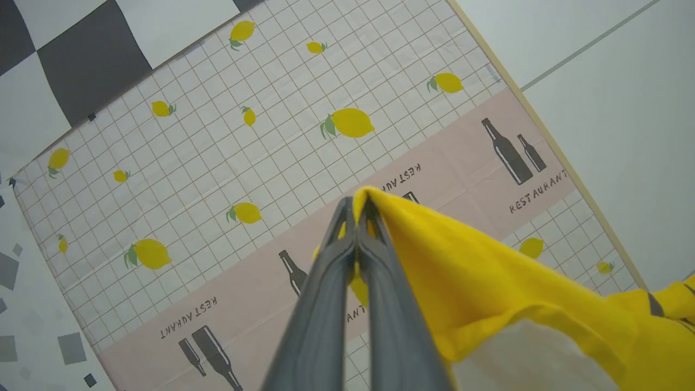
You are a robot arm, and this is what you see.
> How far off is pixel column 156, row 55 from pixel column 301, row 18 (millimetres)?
Approximately 391 millimetres.
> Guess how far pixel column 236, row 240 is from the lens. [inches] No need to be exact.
Roughly 25 inches.
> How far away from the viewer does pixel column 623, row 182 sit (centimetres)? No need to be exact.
Close to 73 centimetres.
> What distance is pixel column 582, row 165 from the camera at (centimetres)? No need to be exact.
It's about 73 centimetres away.
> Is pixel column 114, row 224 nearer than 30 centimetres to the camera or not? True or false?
false
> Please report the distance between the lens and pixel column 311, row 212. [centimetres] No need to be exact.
It's about 64 centimetres away.
